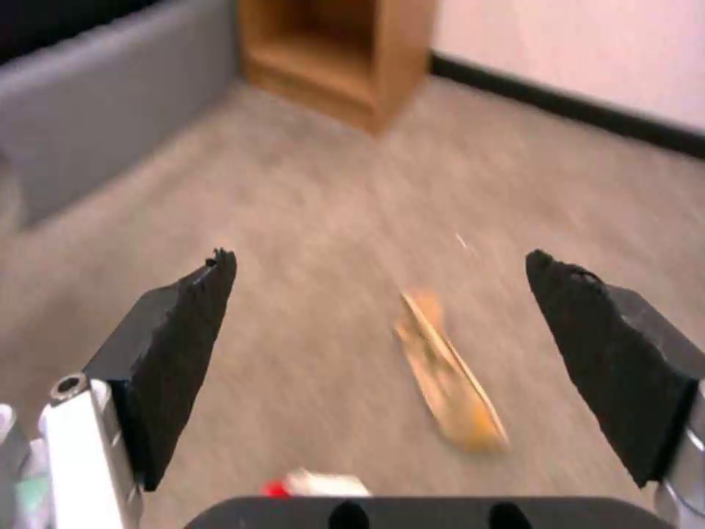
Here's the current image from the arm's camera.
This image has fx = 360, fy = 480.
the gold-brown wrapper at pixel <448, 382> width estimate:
7 cm
